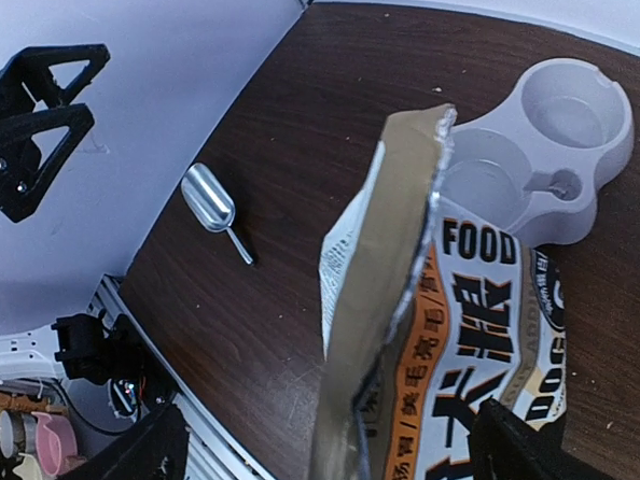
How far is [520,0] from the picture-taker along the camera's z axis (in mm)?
411

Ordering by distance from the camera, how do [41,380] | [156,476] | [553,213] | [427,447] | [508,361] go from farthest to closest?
[41,380] > [553,213] > [508,361] > [427,447] > [156,476]

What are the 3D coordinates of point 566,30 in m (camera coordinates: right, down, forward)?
(0.357, -0.301, 0.384)

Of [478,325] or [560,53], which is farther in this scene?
[560,53]

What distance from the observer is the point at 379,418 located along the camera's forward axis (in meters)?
0.128

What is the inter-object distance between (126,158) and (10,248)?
267 millimetres

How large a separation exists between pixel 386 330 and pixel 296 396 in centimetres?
33.1

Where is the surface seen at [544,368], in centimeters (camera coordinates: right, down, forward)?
(12.8, 7.5, 17.4)

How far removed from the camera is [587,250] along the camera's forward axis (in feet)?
0.996

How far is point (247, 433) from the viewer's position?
0.400m

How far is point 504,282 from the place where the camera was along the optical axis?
0.168 metres

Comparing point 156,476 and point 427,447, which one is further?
point 427,447

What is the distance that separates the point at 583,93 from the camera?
1.089 ft

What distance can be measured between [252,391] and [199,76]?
1.789ft

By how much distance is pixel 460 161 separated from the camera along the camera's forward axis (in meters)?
0.386

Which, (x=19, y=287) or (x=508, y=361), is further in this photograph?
(x=19, y=287)

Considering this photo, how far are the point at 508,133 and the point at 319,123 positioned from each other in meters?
0.277

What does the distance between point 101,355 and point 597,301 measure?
58.1 cm

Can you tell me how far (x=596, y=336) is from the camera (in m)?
0.274

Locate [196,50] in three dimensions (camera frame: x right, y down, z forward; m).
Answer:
(-0.228, -0.348, 0.584)

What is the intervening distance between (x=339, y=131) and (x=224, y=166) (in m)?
0.204

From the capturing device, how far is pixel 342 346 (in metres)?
0.110

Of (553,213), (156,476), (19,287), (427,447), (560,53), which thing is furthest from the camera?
(19,287)
